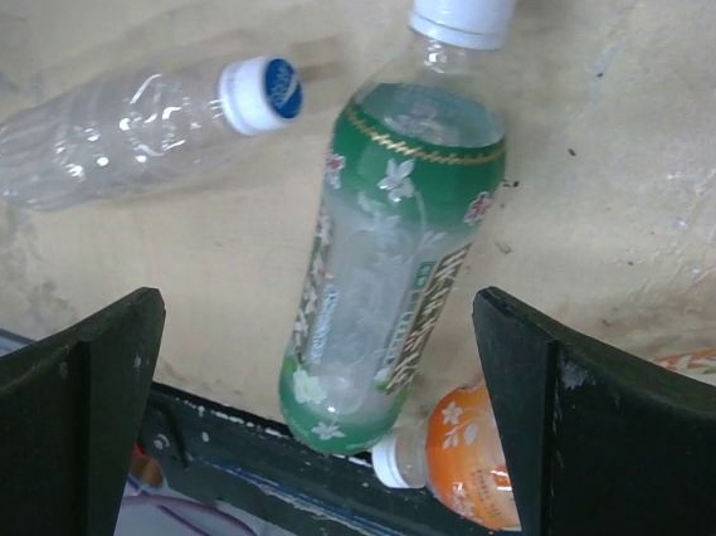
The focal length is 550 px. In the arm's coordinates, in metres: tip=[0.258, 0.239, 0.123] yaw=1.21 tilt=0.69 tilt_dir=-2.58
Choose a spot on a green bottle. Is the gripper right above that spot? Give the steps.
Green bottle: pixel (398, 234)
Spot straight below the gripper: (394, 232)
Offset right in the picture ≈ 0.000 m
Offset up in the picture ≈ -0.001 m
Picture right, in the arm's axes = (cos(yaw), sin(yaw)) = (cos(1.21), sin(1.21)) = (0.353, 0.936)
Picture up, in the arm's axes = (-sin(yaw), cos(yaw)) = (-0.936, 0.353)
Move = offset right * picture right + offset up * picture up = 0.000 * (0.353, 0.936) + (-0.001) * (-0.936, 0.353) = (0.001, 0.000) m
Goal = tip + move = (0.258, 0.239) + (0.001, 0.000) = (0.259, 0.239) m
Distance to move = sqrt(0.001^2 + 0.000^2) = 0.001 m
Lined up (within 0.02 m)? 0.001 < 0.02, so yes
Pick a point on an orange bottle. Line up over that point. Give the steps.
Orange bottle: pixel (485, 461)
Spot straight below the gripper: (394, 232)
Offset right in the picture ≈ 0.042 m
Offset up in the picture ≈ -0.097 m
Picture right, in the arm's axes = (cos(yaw), sin(yaw)) = (cos(1.21), sin(1.21)) = (0.353, 0.936)
Picture up, in the arm's axes = (-sin(yaw), cos(yaw)) = (-0.936, 0.353)
Move = offset right * picture right + offset up * picture up = 0.042 * (0.353, 0.936) + (-0.097) * (-0.936, 0.353) = (0.106, 0.005) m
Goal = tip + move = (0.258, 0.239) + (0.106, 0.005) = (0.364, 0.244) m
Distance to move = sqrt(0.106^2 + 0.005^2) = 0.106 m
Lined up to begin with (within 0.02 m)? 0.106 >= 0.02, so no
